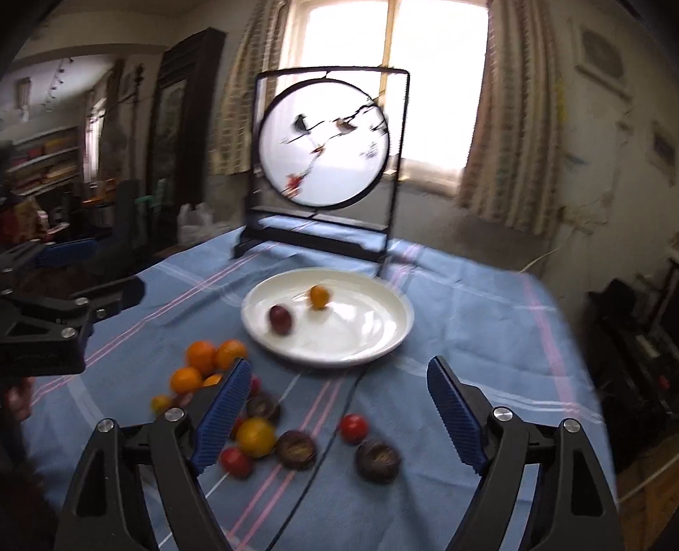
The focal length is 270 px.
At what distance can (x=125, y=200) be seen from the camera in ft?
4.984

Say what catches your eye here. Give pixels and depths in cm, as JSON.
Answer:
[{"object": "dark wrinkled fruit", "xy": [377, 461], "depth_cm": 19.7}, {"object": "red tomato", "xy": [354, 428], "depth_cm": 22.8}]

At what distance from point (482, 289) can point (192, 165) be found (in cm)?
165.9

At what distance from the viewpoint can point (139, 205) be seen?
5.223 feet

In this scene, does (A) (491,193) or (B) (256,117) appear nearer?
(B) (256,117)

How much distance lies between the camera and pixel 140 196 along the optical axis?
1595 mm

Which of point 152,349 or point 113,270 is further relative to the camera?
point 113,270

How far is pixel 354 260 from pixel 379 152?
265 mm

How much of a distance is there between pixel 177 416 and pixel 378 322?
370 mm

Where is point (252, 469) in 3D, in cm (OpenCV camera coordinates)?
(-8.1, 17.9, 19.0)

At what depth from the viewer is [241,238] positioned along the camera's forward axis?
24.49 inches

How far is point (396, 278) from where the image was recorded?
1.922 feet

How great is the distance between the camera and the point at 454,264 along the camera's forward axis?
0.684m

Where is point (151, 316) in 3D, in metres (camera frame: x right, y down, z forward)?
(-0.315, 0.065, 0.365)

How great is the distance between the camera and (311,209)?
0.580 meters

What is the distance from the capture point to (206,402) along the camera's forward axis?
7.6 centimetres

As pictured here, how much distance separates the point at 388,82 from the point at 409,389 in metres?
0.553

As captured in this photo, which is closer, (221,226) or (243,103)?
(243,103)
